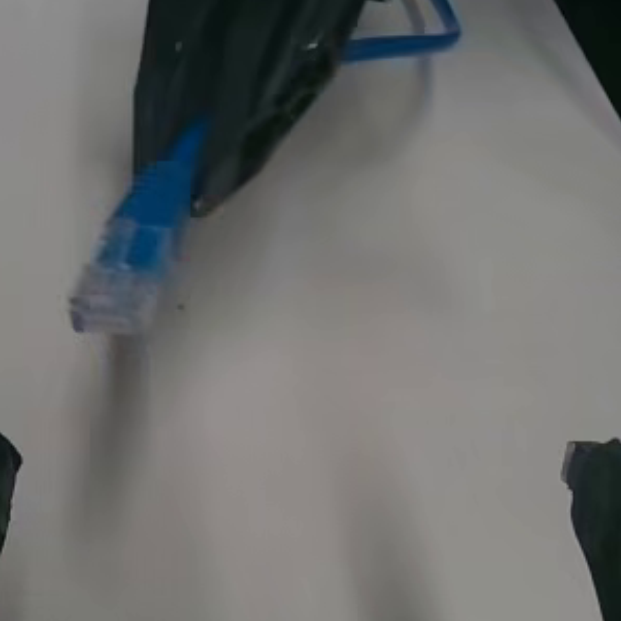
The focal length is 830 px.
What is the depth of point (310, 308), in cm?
20.3
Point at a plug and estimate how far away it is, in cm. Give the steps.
Pixel: (124, 274)
Edges: (112, 216), (180, 243)
Apparent span = sqrt((180 - 112)**2 + (243 - 216)**2) = 73 px
Physical span ~ 1.2 cm
Depth = focal length * physical span / apparent span = 830 * 1.2 / 73 = 13.6 cm
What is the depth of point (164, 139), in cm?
14.6
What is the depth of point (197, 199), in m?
0.149
